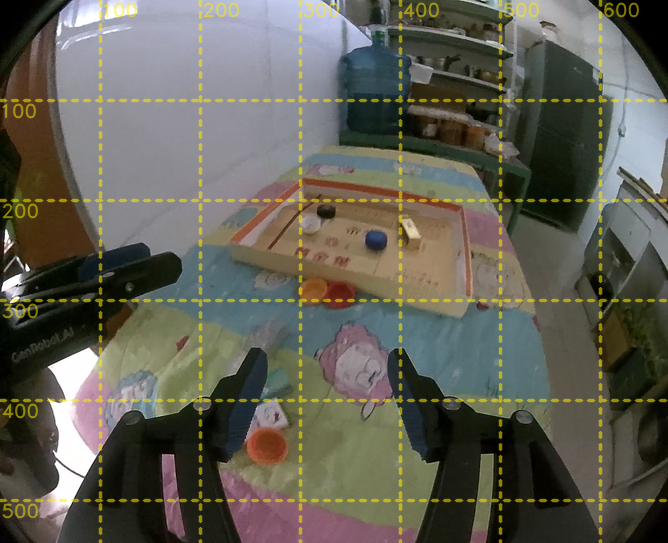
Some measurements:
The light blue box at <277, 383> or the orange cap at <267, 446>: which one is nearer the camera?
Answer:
orange cap
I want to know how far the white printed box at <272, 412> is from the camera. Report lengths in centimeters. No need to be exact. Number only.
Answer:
18
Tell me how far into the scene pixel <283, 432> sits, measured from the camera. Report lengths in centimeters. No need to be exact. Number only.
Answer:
18
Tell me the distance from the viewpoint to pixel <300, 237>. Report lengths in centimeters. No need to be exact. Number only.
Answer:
36
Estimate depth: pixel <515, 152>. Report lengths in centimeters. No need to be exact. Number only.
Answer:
75
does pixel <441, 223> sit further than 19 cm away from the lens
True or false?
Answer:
True.
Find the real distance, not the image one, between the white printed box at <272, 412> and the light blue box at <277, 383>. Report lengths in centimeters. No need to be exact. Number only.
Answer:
3
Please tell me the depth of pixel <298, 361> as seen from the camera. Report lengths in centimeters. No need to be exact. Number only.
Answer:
23
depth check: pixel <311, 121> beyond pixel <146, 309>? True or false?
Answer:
True.
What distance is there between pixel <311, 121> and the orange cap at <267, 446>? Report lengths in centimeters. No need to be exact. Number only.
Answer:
80
